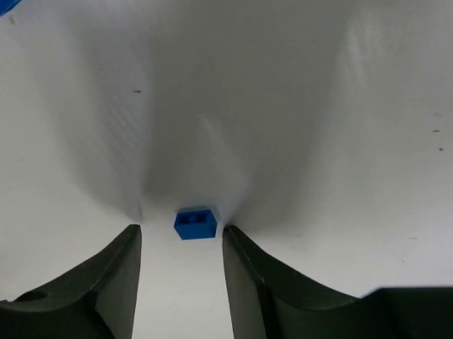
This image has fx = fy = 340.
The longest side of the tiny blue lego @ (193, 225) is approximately 2 cm.
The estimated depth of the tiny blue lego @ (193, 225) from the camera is 14 cm.
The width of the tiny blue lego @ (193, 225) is 1 cm.
